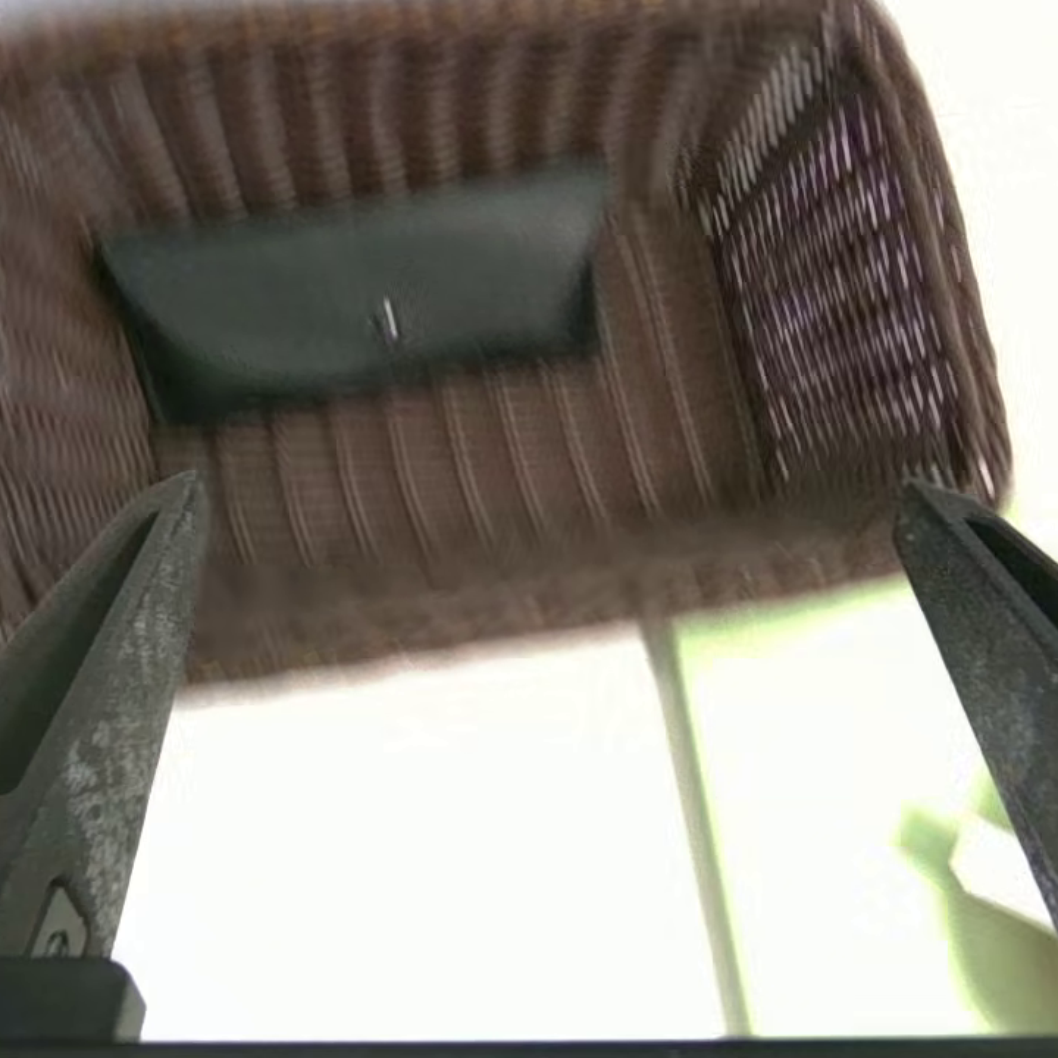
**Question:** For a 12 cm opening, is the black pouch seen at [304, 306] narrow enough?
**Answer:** Yes

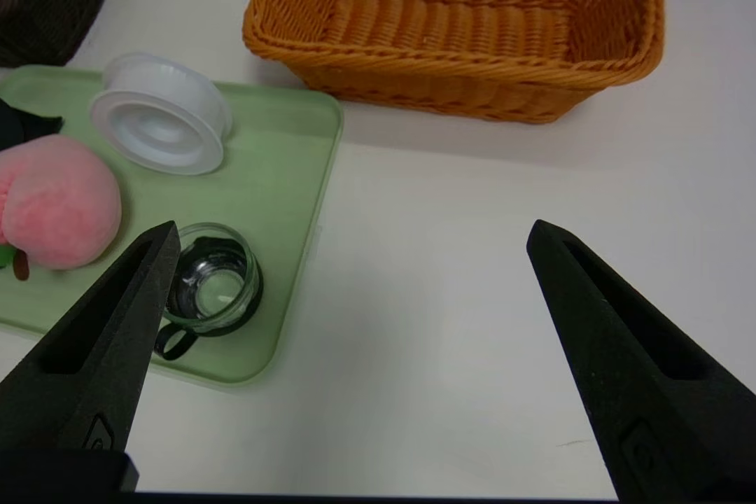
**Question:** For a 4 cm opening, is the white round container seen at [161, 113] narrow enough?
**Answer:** No

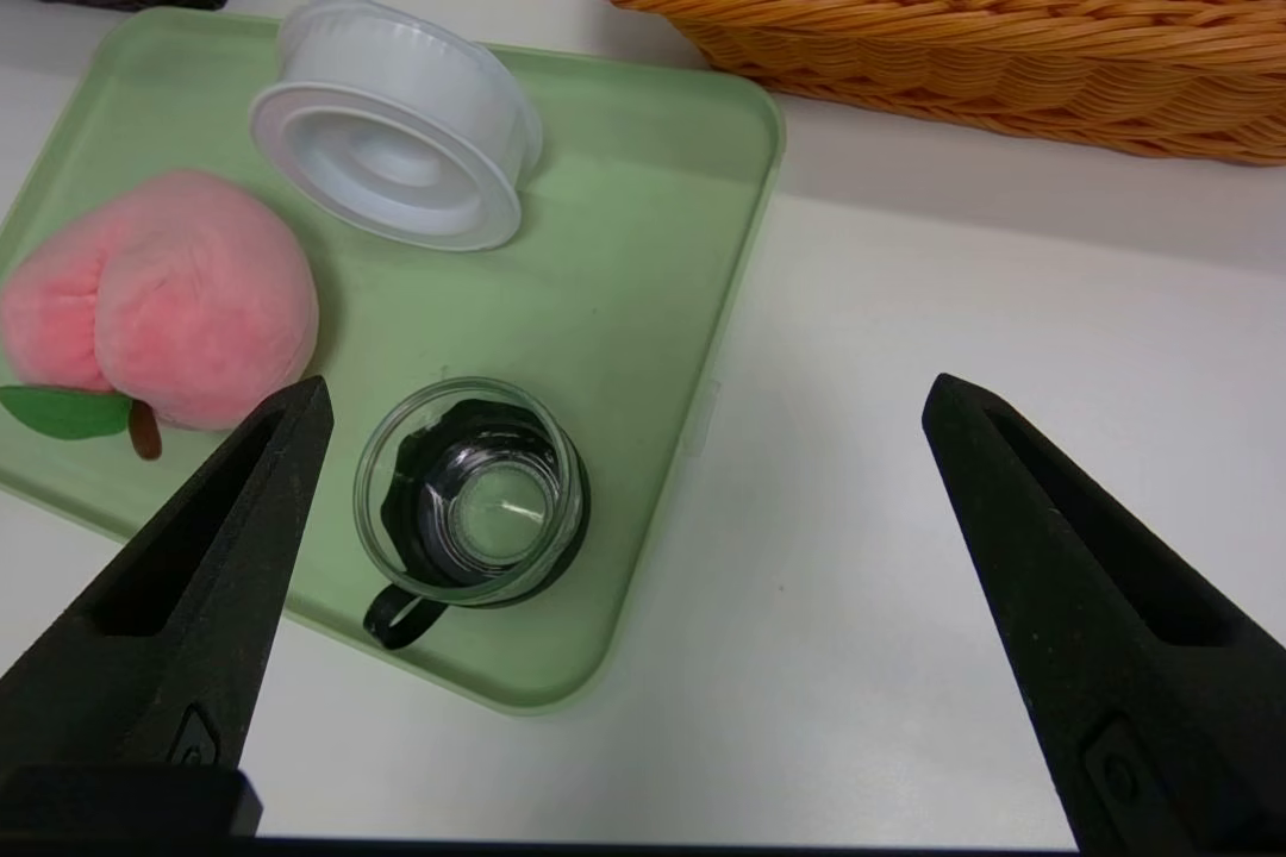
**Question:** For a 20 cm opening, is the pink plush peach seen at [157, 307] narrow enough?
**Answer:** Yes

